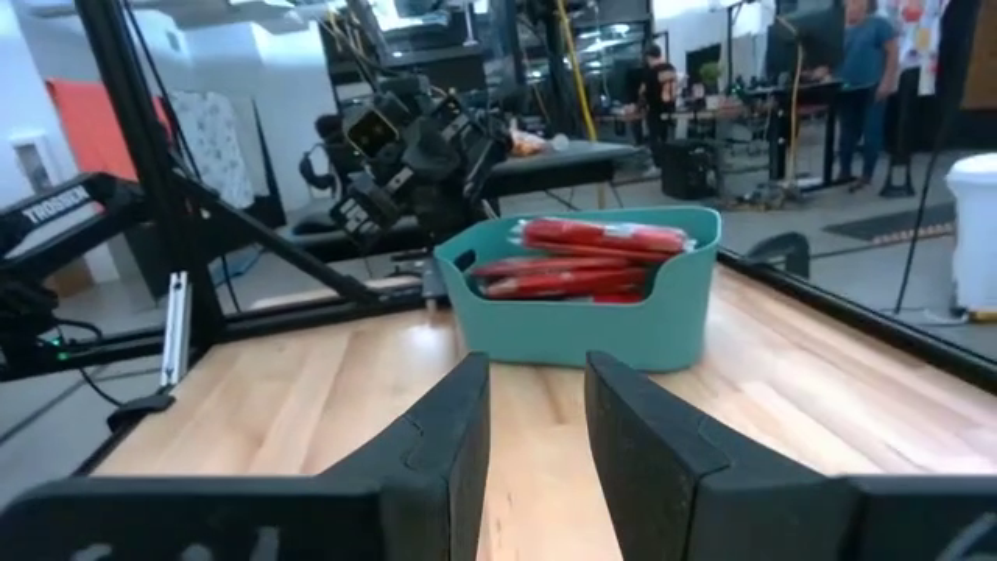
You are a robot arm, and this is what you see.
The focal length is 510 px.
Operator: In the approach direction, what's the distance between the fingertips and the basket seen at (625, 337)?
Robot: 0.306 meters
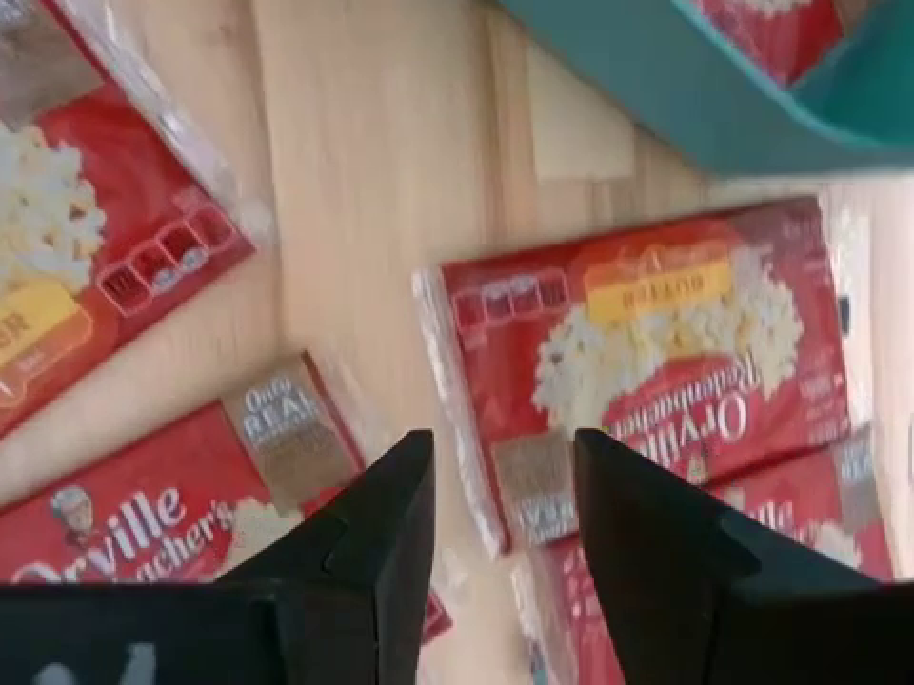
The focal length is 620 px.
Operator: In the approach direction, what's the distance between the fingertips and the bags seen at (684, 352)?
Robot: 0.128 meters
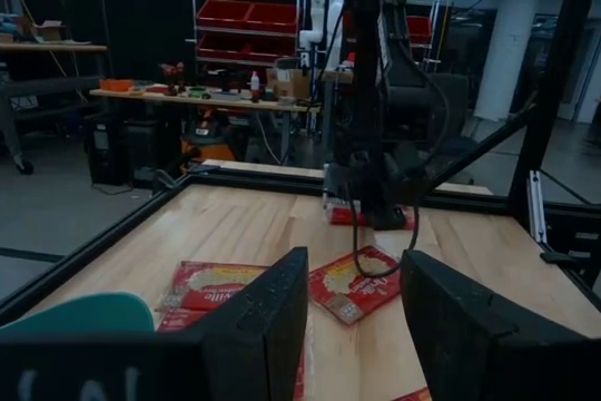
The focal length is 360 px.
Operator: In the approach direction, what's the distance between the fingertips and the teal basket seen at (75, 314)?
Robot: 0.126 meters
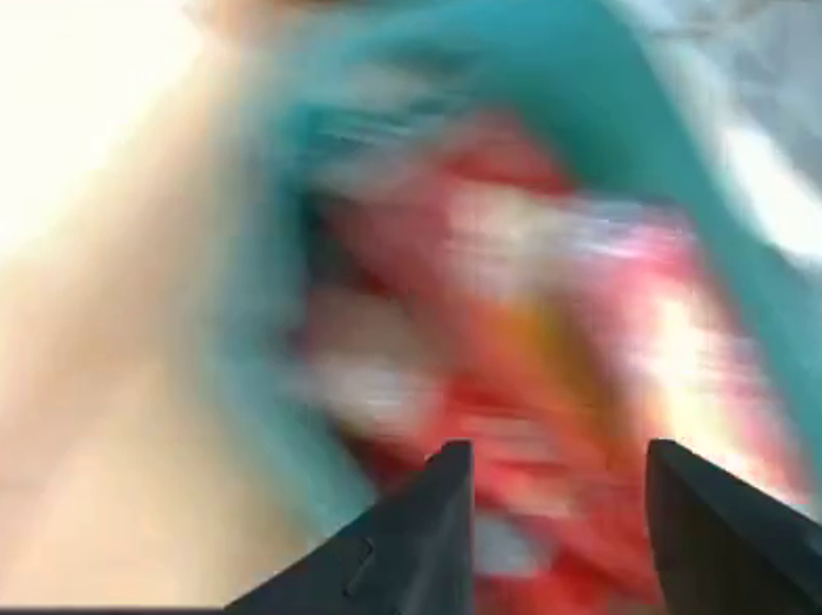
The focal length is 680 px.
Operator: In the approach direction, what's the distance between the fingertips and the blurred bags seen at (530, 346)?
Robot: 0.092 meters
